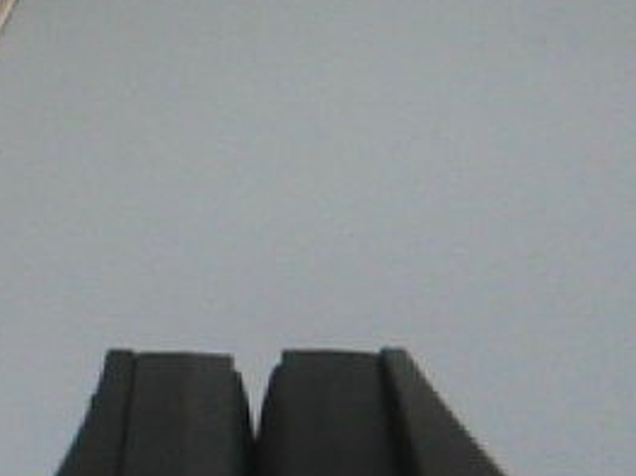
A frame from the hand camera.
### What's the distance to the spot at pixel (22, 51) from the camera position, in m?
approximately 1.782m

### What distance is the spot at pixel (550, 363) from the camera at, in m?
approximately 1.346m

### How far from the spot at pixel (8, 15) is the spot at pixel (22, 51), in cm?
approximately 11.4cm

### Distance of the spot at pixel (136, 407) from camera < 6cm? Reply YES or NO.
NO

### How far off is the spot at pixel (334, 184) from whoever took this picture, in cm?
approximately 156.4cm

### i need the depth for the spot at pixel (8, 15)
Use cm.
approximately 186.0cm

